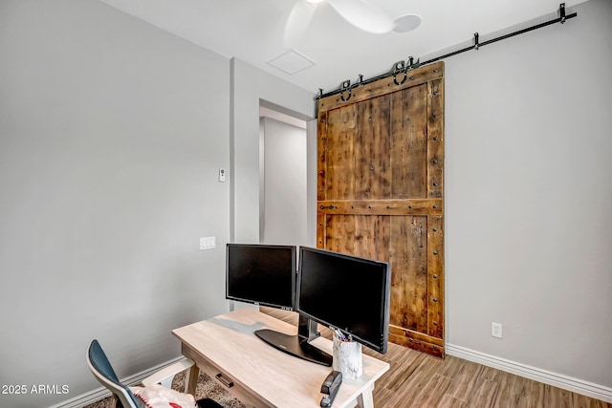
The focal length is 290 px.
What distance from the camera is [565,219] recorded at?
2.06 meters

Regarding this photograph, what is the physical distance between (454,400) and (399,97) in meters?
2.50

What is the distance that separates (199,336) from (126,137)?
1.49 meters

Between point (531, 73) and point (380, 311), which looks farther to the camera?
point (531, 73)

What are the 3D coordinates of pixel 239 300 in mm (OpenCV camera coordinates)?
(-401, 582, 1767)

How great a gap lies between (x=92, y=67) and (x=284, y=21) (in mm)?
1363

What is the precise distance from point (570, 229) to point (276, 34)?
8.56 ft

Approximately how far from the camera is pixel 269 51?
2.60 metres

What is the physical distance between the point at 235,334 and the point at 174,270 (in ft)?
3.35

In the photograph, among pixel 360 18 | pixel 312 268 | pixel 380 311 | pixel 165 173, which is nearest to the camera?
pixel 380 311

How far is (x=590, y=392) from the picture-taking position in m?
1.95

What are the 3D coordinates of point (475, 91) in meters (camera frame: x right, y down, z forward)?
(1.42, -0.95, 2.46)

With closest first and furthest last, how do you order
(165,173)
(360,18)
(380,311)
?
1. (380,311)
2. (360,18)
3. (165,173)

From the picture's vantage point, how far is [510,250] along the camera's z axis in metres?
2.28

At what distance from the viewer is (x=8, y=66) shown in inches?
65.4

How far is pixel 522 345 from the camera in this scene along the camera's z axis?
7.28 ft

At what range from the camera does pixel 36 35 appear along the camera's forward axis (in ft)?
5.76

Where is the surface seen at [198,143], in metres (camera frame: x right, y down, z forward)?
(-0.92, -0.52, 2.51)

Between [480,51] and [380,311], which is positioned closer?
[380,311]

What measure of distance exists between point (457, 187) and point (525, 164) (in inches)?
19.7

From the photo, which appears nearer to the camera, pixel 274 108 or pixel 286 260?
pixel 286 260

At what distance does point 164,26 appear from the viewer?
227cm

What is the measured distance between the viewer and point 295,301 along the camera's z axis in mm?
1552
